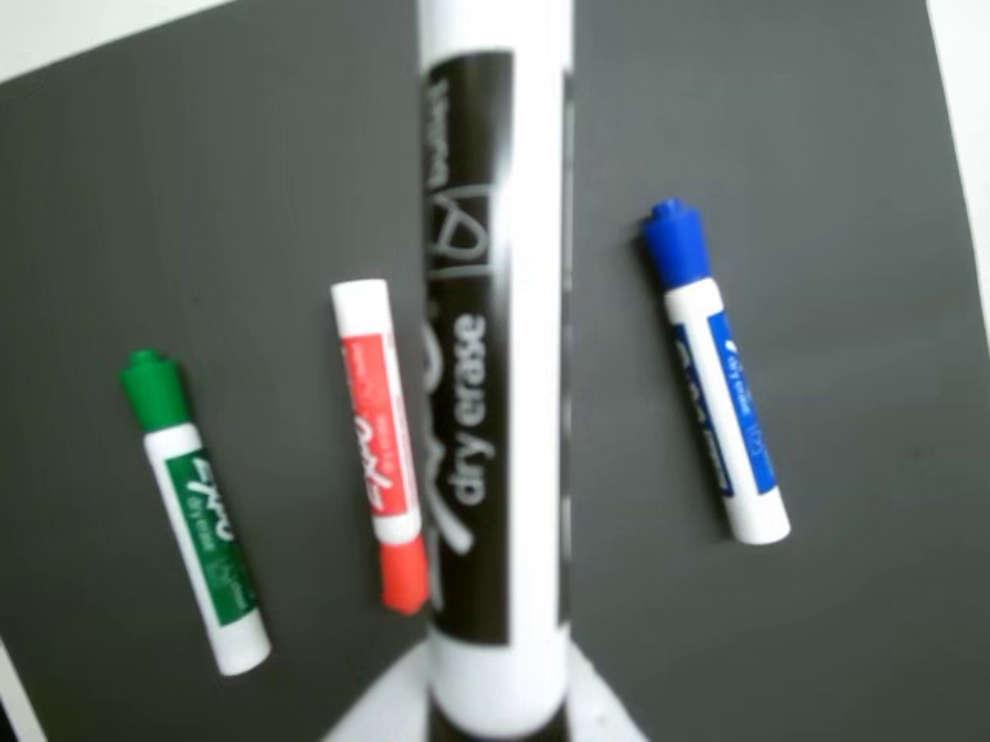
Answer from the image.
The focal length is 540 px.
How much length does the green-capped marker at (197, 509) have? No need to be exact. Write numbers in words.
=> twelve centimetres
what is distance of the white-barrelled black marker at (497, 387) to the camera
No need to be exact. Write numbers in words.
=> six centimetres
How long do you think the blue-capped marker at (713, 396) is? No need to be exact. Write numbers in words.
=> twelve centimetres
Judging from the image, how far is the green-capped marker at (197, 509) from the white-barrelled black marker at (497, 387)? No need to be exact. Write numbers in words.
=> eighteen centimetres
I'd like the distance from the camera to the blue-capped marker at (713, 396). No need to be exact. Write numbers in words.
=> eighteen centimetres
